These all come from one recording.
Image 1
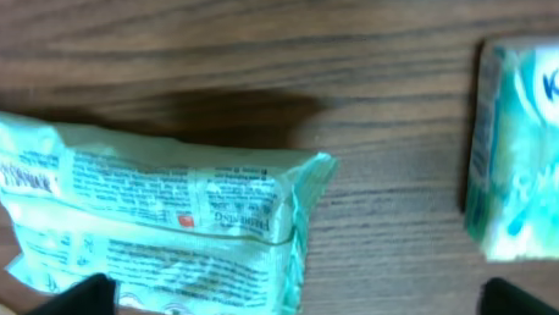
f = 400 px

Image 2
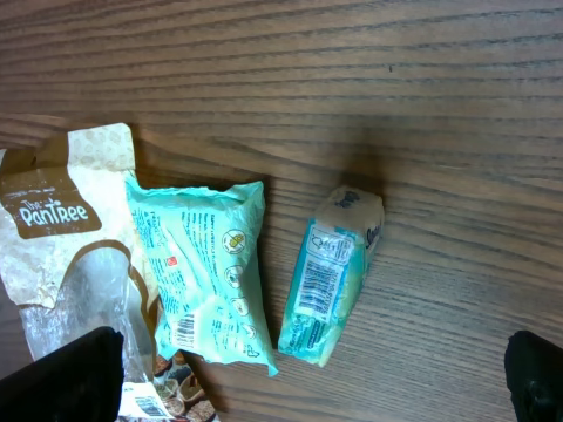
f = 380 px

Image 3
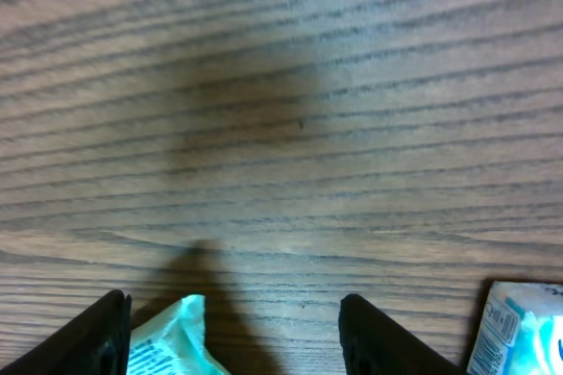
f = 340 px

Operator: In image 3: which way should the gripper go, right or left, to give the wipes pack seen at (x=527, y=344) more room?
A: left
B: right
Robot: A: left
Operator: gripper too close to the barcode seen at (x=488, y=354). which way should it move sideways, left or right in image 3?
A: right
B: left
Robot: B: left
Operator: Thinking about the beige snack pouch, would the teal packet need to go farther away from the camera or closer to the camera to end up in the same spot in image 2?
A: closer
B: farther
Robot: B: farther
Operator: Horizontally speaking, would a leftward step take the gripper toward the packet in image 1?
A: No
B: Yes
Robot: B: Yes
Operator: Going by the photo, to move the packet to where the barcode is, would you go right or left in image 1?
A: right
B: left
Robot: B: left
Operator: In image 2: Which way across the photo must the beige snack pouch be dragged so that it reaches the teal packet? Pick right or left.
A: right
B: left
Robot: A: right
